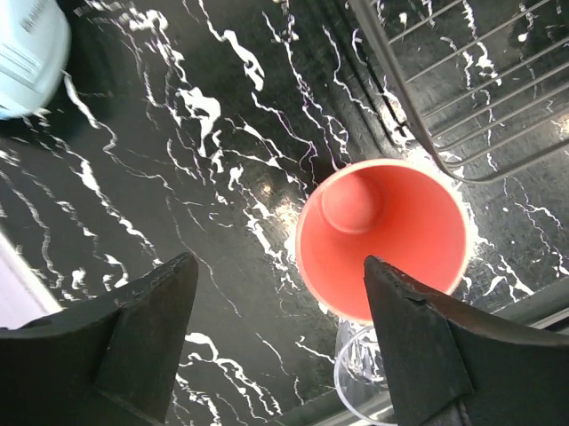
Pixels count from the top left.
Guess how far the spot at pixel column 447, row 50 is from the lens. approximately 265 millimeters
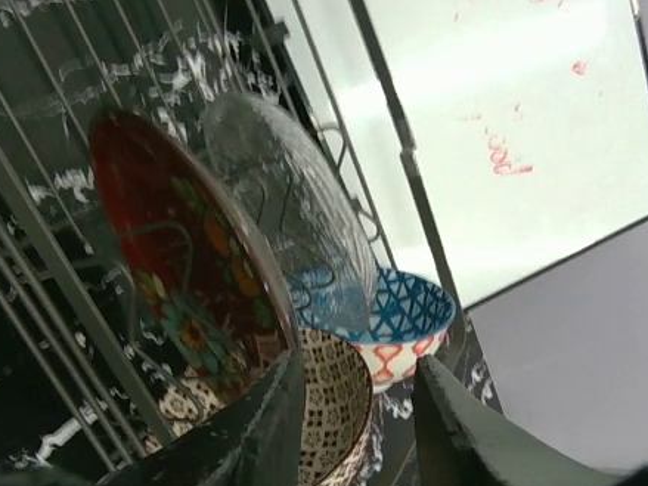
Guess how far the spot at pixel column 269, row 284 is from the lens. approximately 209 millimeters
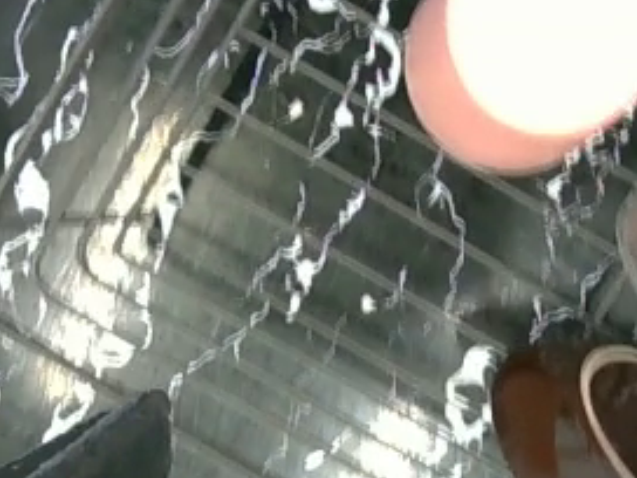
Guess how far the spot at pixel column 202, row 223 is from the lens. approximately 415 millimeters
